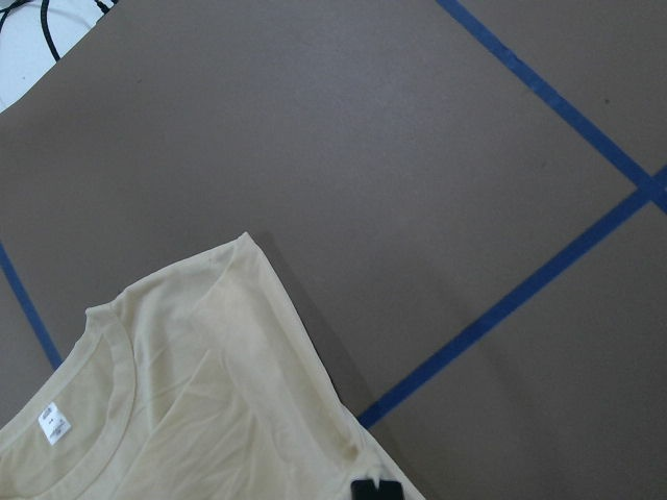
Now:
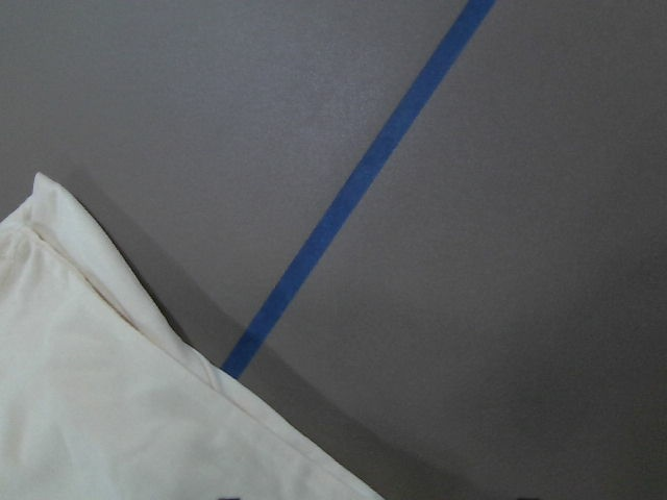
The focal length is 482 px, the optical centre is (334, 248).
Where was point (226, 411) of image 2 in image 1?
[360, 451]
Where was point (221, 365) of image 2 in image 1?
[357, 415]
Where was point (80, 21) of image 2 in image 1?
[282, 109]
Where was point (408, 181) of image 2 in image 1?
[517, 337]
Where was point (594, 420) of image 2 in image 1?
out of view
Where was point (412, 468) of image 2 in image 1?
out of view
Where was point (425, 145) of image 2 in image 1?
[535, 316]
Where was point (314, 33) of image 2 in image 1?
[474, 203]
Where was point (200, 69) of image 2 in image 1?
[379, 193]
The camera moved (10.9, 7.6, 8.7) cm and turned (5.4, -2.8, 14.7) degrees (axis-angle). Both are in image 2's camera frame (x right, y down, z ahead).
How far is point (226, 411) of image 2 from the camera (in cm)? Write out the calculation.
Same point in image 1: (360, 451)
Lens distortion: small
Corrected for the turn = (360, 451) rotated by (-5.4, 2.8, -14.7) degrees = (445, 491)
Disparity in x = 445 - 226 = 219 px
Pixels from centre = 445 - 334 = 111 px
Depth = (focal length * move right - pixels from centre * move ahead) / disparity = (482 * 10.9 - 111 * 8.7) / 219 = (5253.8 - 965.7) / 219 = 4288.1 / 219 = 19.6 cm
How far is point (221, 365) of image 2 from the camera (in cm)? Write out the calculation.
Same point in image 1: (357, 415)
Lens distortion: small
Corrected for the turn = (357, 415) rotated by (-5.4, 2.8, -14.7) degrees = (431, 453)
Disparity in x = 431 - 221 = 210 px
Pixels from centre = 431 - 334 = 97 px
Depth = (focal length * move right - pixels from centre * move ahead) / disparity = (482 * 10.9 - 97 * 8.7) / 210 = (5253.8 - 843.9) / 210 = 4409.9 / 210 = 21.0 cm
